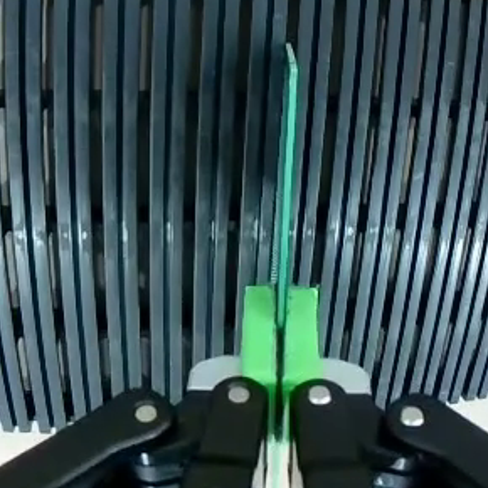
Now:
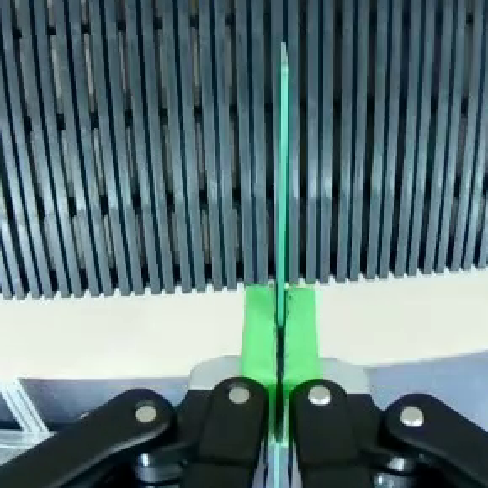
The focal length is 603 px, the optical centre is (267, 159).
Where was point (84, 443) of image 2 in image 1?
on the gripper
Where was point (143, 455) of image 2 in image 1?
on the gripper
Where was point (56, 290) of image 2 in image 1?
out of view
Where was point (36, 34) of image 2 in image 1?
out of view
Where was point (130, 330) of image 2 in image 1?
hidden
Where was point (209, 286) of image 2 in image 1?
hidden
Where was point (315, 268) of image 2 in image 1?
hidden
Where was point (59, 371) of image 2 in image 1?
out of view
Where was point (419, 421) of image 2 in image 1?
on the gripper
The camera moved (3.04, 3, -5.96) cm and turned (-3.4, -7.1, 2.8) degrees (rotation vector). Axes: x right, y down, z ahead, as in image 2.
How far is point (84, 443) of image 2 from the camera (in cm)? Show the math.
Same point in image 1: it moves with the camera, so can't triangulate
Depth ~ 9.1 cm
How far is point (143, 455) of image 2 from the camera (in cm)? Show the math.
Same point in image 1: it moves with the camera, so can't triangulate
Depth ~ 9.4 cm
